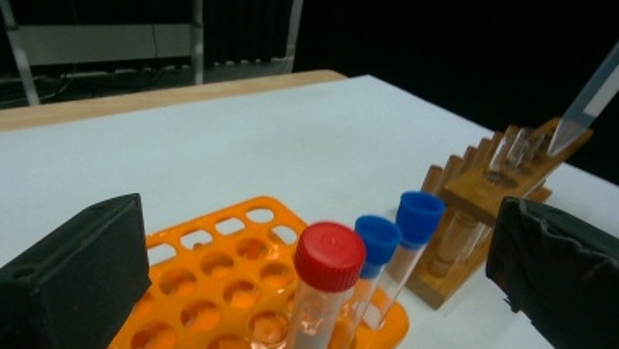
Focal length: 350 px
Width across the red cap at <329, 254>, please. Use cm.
1.9 centimeters
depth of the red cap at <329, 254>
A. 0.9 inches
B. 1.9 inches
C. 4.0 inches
C
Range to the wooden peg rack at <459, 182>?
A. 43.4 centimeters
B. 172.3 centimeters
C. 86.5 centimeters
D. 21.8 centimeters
D
